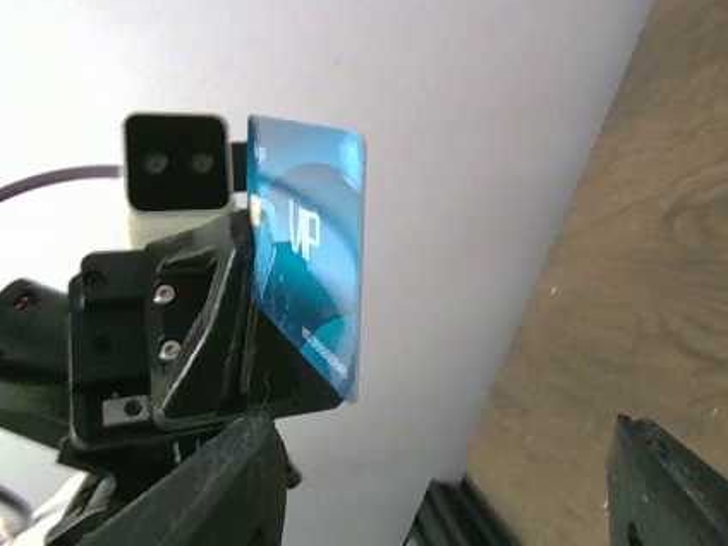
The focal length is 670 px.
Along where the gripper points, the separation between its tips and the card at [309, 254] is 6 centimetres.
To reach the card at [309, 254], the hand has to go left.
